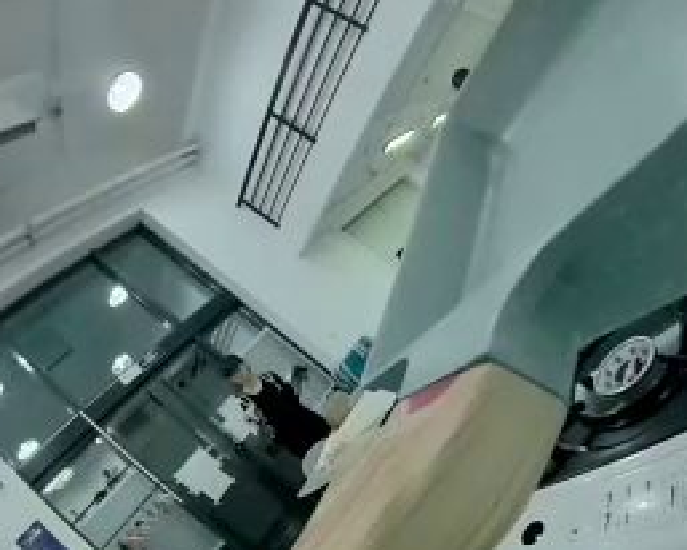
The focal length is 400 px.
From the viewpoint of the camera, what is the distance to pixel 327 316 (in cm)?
584.3

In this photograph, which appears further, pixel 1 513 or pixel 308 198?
pixel 308 198

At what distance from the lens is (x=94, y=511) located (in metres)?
3.174

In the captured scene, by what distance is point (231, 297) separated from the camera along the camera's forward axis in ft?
18.827

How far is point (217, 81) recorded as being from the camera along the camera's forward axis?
5833 mm

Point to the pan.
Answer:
[621,92]

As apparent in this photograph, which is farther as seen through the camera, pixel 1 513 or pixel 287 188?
pixel 287 188

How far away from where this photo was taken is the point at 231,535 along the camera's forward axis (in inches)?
139.97

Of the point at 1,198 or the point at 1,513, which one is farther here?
the point at 1,198

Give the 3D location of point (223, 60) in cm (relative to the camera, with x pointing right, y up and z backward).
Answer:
(-165.2, 319.0, -562.1)

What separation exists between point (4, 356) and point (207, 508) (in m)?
3.174

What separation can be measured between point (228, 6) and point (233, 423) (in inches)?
219.15

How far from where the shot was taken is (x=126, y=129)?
5.614 metres

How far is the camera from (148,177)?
6074mm

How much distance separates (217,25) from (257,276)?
367.8 cm

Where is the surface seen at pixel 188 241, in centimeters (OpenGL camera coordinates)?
(-226.3, 54.8, -577.4)

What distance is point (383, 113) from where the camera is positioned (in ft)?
17.142

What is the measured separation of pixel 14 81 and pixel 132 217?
8.397ft
